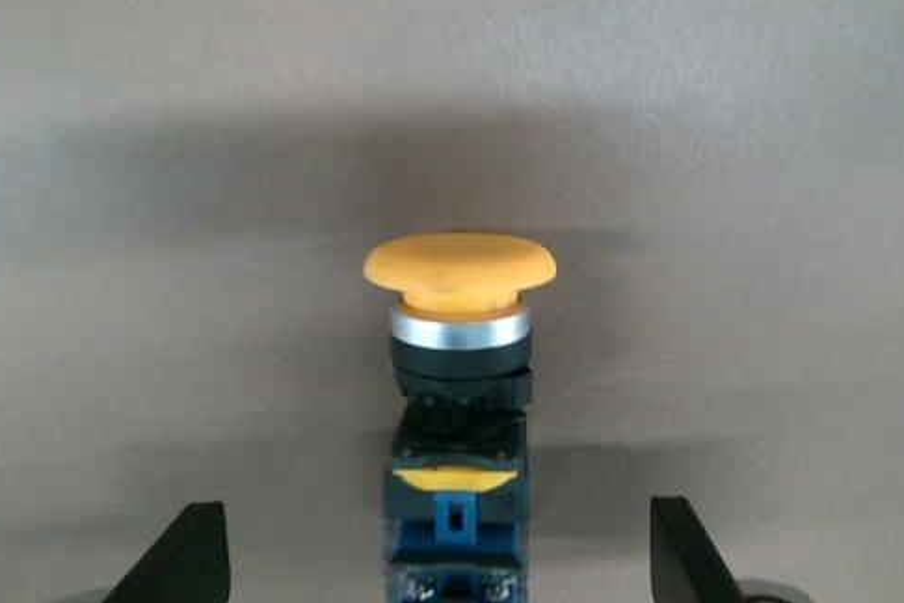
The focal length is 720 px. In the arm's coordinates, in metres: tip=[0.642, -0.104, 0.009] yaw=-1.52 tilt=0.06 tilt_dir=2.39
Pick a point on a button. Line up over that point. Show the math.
Button: at (454, 417)
Where the gripper would land: (438, 512)
Gap right in the picture ≈ 0.005 m
Gap up in the picture ≈ 0.027 m
Picture right, in the arm's axes = (cos(yaw), sin(yaw)) = (cos(-1.52), sin(-1.52)) = (0.051, -0.999)
Picture up, in the arm's axes = (-sin(yaw), cos(yaw)) = (0.999, 0.051)
Move = gap right · picture right + gap up · picture up = 0.005 · (0.051, -0.999) + 0.027 · (0.999, 0.051) = (0.027, -0.004) m
Goal = tip + move = (0.642, -0.104) + (0.027, -0.004) = (0.669, -0.108) m
Distance to move = √(0.027² + (-0.004)²) = 0.027 m
Lined up to begin with (within 0.02 m)? 0.027 ≥ 0.02, so no
